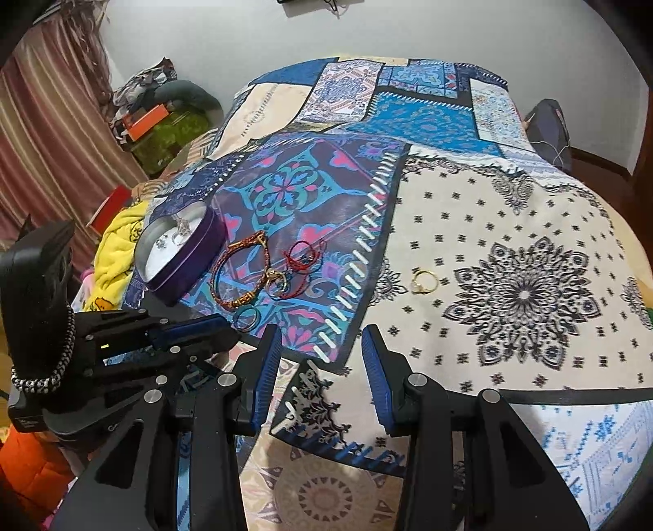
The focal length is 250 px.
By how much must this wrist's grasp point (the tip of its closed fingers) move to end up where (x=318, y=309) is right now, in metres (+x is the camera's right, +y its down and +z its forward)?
(-0.001, -0.010, 0.042)

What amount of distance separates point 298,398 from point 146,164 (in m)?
1.934

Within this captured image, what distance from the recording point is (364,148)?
24.1 cm

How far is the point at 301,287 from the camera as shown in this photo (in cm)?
18.5

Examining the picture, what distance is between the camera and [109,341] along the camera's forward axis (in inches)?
4.88

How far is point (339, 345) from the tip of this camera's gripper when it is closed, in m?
0.025

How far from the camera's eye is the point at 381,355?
0.095 metres

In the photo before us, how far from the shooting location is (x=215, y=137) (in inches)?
20.86

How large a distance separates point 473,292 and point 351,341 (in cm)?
8.6

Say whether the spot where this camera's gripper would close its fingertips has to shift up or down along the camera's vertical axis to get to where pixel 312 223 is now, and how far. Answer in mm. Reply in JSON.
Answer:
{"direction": "up", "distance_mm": 75}

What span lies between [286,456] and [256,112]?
2.157 feet

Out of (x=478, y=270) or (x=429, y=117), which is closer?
(x=478, y=270)

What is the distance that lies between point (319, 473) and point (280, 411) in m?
0.044

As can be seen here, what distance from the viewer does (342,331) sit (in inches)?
6.11

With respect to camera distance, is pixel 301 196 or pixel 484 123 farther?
pixel 484 123

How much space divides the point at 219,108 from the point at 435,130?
164.1 centimetres

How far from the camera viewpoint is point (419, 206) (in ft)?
0.609

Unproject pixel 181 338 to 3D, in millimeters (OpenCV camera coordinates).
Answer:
(-92, 45, 146)

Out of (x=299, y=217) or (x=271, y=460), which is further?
(x=299, y=217)

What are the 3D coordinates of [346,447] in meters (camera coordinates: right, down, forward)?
(0.016, 0.098, 0.114)

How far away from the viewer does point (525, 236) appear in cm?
14.3

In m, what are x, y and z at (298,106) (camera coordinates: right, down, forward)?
(-0.050, -0.399, 0.519)

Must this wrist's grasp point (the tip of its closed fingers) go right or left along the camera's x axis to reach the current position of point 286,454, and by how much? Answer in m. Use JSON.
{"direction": "left", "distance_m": 0.019}

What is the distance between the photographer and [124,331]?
134 millimetres

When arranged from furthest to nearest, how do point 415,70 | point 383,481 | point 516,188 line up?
1. point 415,70
2. point 516,188
3. point 383,481

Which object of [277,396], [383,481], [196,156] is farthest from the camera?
[196,156]
